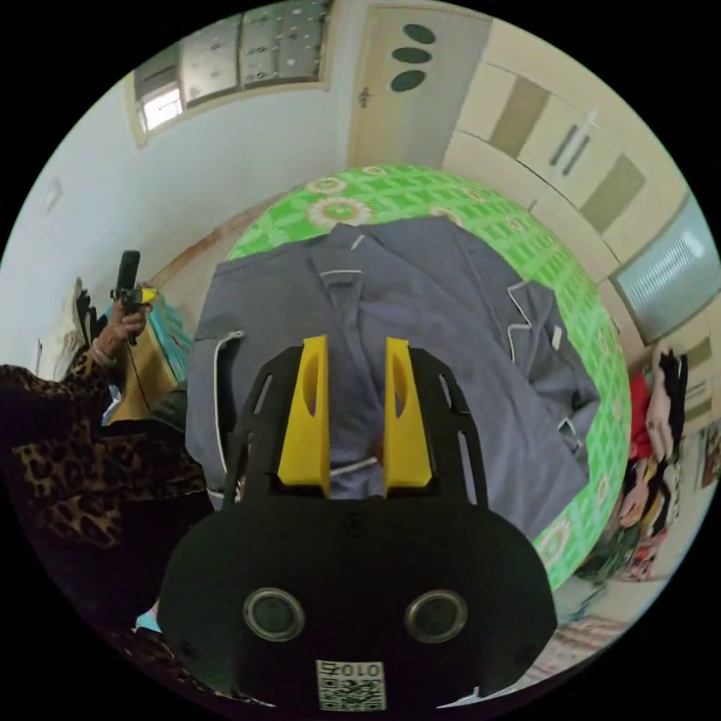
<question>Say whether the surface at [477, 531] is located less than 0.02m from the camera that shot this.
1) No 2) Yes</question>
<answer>1</answer>
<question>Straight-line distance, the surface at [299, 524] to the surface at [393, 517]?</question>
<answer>0.024m</answer>
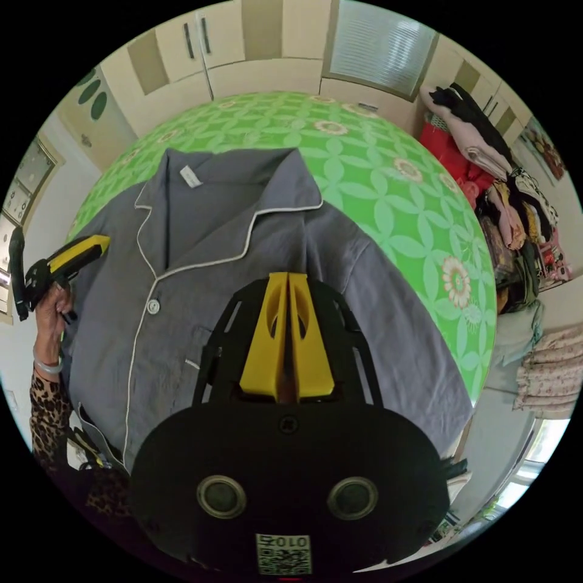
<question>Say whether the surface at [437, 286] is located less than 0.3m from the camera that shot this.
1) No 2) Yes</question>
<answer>2</answer>
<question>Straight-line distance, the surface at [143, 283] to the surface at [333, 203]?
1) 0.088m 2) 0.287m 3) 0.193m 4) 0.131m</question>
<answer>2</answer>
